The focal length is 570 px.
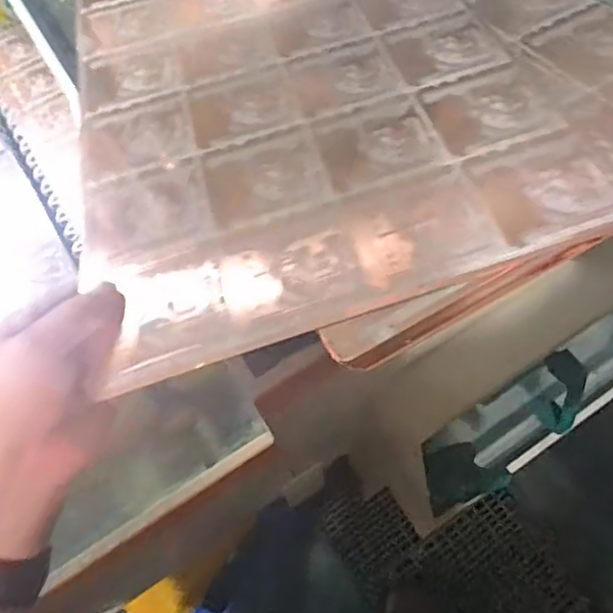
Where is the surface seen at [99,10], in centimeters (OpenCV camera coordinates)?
(-19.9, -28.6, 53.6)

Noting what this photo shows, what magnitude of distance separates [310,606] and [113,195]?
112.9cm

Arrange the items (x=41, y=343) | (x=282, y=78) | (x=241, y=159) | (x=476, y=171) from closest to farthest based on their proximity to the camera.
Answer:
(x=41, y=343) < (x=476, y=171) < (x=241, y=159) < (x=282, y=78)

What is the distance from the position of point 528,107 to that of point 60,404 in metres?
0.360

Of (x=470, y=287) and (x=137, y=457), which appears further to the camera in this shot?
(x=137, y=457)

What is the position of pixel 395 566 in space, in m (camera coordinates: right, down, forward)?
(0.197, 0.563, 1.271)

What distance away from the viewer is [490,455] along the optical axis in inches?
29.47

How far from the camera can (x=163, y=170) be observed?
41.7cm

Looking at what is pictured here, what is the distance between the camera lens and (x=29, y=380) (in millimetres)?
319

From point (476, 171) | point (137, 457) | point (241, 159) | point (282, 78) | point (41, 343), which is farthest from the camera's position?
point (137, 457)

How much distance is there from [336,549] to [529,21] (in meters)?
1.150

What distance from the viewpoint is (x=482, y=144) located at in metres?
0.379

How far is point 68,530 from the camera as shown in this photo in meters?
0.537

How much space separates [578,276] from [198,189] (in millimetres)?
386

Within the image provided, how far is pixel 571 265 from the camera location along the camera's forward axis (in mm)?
557

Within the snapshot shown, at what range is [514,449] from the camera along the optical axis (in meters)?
0.742

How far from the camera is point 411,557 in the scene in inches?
50.15

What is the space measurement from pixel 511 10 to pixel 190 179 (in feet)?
0.986

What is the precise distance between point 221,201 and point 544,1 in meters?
0.318

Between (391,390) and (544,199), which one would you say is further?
(391,390)

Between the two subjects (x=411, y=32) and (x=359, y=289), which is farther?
(x=411, y=32)

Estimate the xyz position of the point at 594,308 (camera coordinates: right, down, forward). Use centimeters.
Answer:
(28.8, 0.1, 55.9)

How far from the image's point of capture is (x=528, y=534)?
1.308 meters
